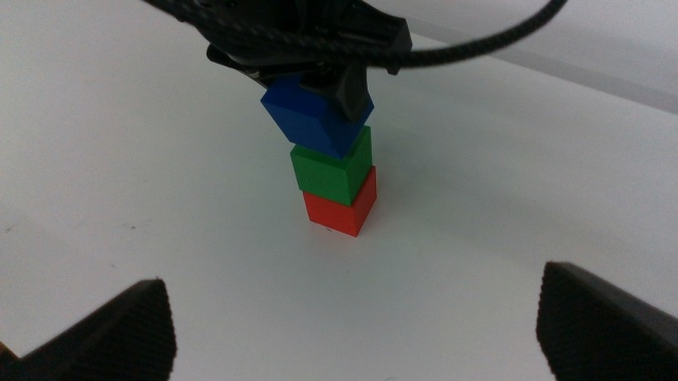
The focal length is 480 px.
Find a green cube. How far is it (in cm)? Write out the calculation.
Location: (331, 178)
Endpoints: (297, 182), (371, 162)
Size in pixels = √((371 - 297)² + (182 - 162)²) = 77 px
Real size ≈ 6.6 cm
Distance = focal length × real size / size in pixels = 480 × 6.6 / 77 = 41.1 cm
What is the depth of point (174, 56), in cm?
59.9
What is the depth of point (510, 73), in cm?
55.0
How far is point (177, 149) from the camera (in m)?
0.515
